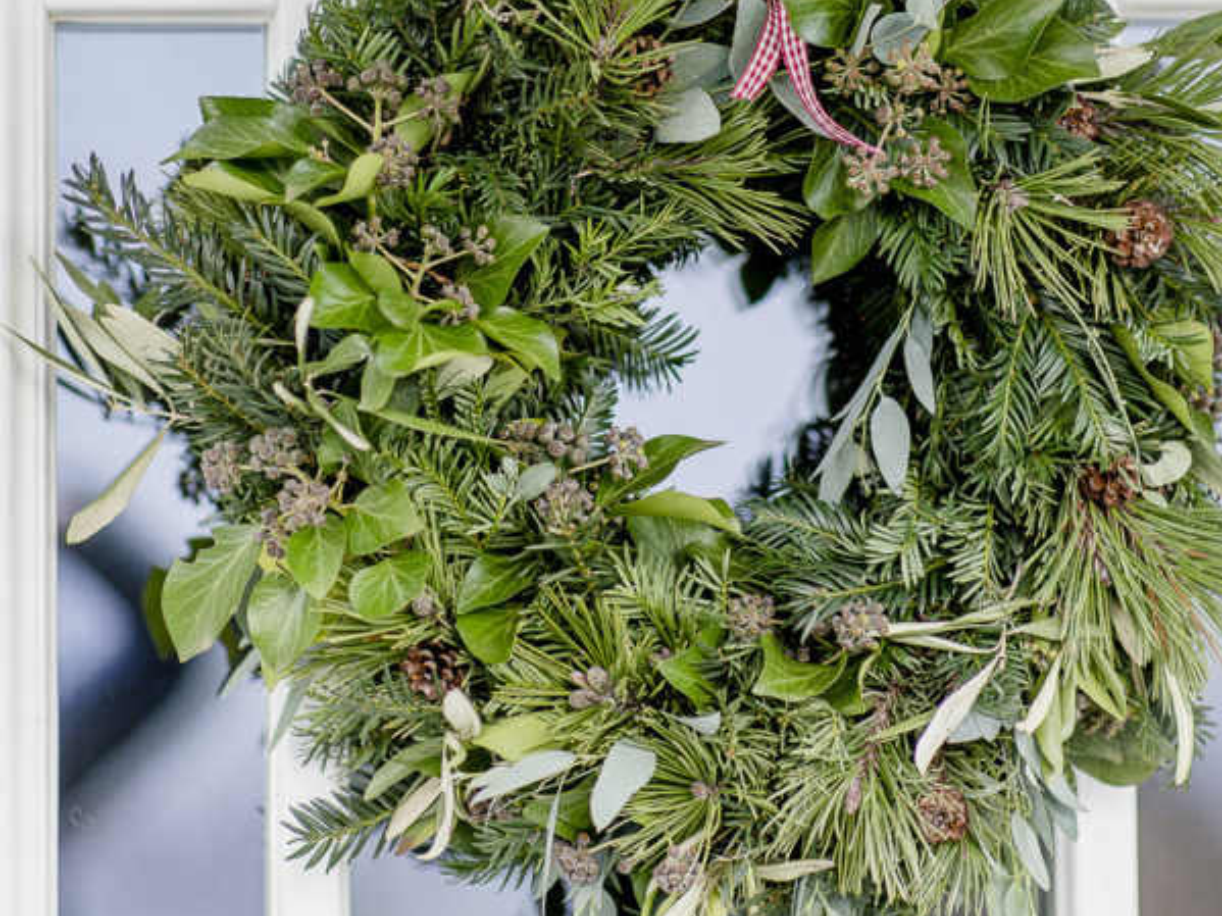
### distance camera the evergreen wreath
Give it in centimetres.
49.5

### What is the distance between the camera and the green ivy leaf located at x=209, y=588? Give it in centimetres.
49.5

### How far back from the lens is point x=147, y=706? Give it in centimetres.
60.7

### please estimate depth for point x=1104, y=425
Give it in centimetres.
49.1

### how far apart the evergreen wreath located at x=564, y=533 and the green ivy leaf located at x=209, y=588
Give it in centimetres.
12.8

